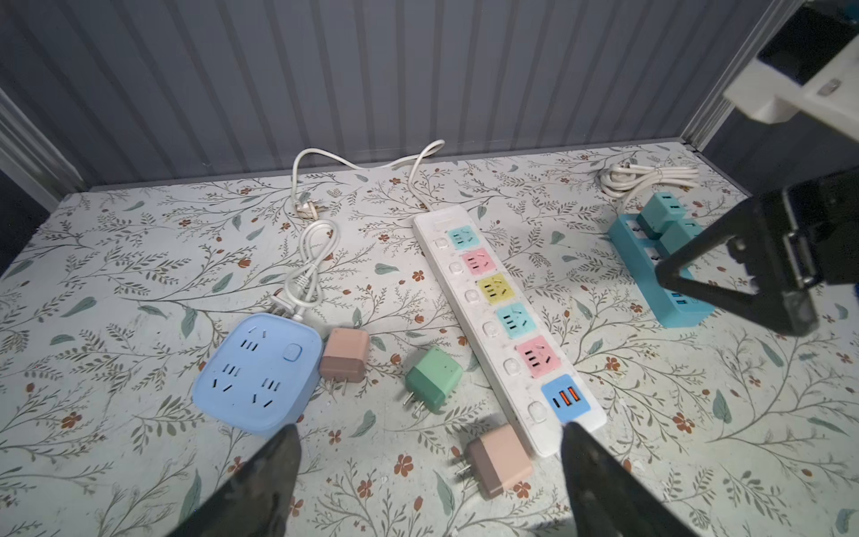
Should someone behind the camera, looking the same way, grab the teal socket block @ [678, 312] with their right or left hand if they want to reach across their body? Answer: Left
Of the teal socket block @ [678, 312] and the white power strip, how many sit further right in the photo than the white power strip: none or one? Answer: One
